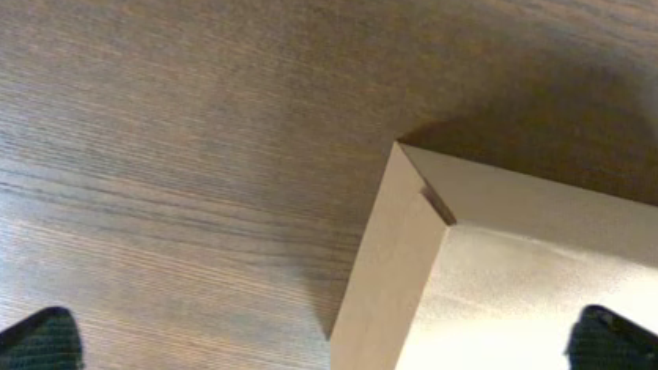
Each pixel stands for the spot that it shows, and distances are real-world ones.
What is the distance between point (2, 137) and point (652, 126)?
346 mm

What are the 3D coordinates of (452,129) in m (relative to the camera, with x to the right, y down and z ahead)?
(0.066, -0.030, 0.272)

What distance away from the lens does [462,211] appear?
0.188 metres

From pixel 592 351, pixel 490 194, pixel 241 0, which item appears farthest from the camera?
pixel 241 0

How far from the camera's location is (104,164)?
0.266m

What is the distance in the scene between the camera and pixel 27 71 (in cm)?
24.6

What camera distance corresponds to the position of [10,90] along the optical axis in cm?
24.9

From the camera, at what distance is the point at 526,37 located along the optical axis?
256 millimetres

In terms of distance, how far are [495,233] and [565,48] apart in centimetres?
13.4

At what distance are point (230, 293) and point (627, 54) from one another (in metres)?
0.254

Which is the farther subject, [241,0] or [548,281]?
[241,0]

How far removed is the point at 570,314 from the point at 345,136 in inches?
5.27

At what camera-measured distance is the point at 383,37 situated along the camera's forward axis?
9.90 inches

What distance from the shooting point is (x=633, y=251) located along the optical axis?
203 millimetres

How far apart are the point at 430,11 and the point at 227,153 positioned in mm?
126

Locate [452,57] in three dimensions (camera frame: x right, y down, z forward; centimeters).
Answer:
(6.3, -6.5, 25.8)

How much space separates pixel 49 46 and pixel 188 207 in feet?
0.343

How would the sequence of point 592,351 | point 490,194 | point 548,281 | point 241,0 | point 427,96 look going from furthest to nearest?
point 427,96
point 241,0
point 490,194
point 548,281
point 592,351

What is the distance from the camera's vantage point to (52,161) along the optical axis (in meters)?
0.264

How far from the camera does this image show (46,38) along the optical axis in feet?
0.791

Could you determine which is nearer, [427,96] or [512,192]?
[512,192]

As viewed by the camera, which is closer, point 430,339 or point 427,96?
point 430,339

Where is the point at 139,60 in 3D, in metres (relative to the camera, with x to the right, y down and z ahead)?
(-0.093, -0.061, 0.248)
